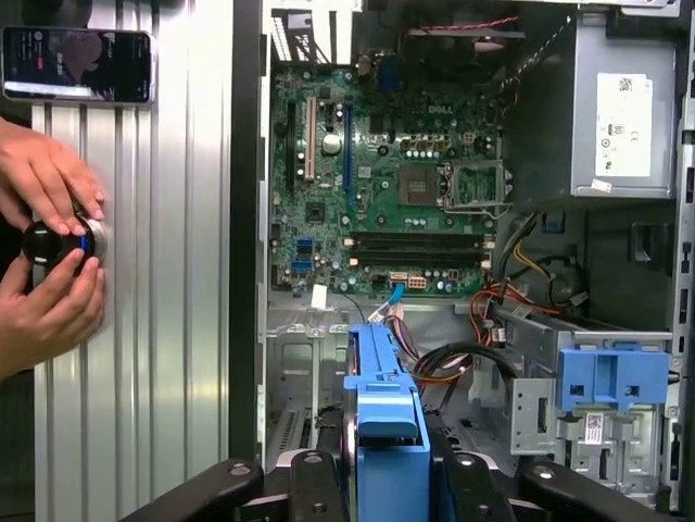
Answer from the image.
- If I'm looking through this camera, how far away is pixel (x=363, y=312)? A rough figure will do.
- 0.48 m.
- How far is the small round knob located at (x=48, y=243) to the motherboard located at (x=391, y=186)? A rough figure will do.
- approx 0.36 m
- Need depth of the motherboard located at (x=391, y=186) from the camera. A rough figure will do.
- About 0.47 m.
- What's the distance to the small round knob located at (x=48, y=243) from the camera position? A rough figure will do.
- The camera is 0.43 m from the small round knob located at (x=48, y=243).
